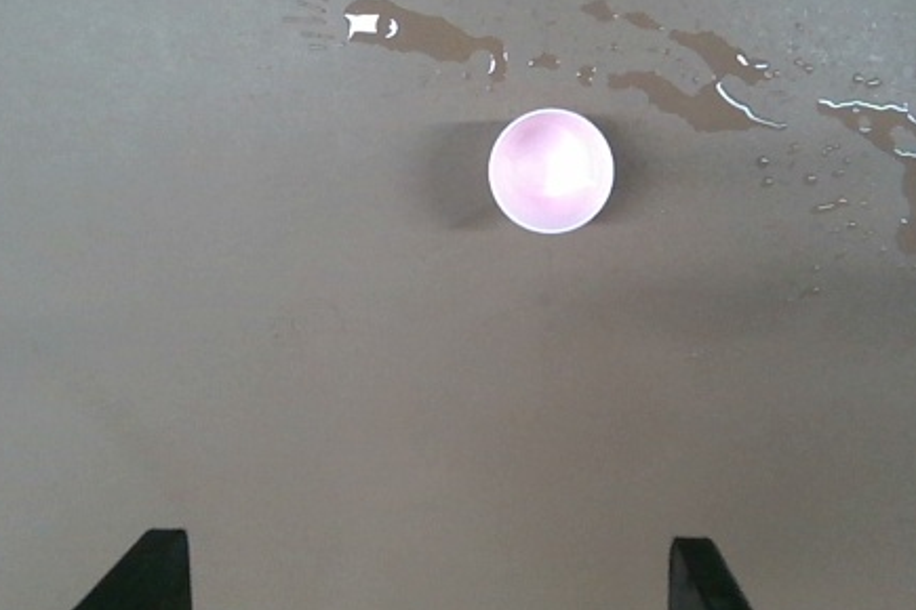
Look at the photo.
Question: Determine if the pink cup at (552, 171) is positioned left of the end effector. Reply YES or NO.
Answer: NO.

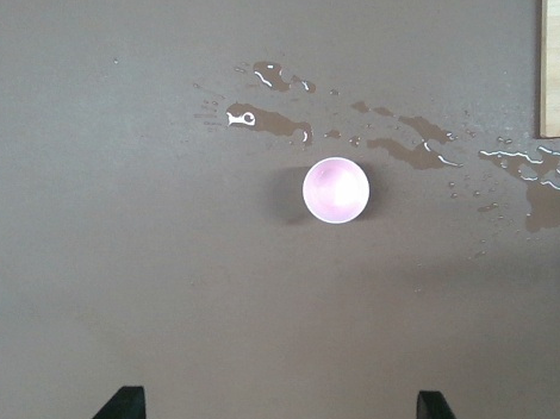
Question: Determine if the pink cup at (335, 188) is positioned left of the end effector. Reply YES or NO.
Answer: NO.

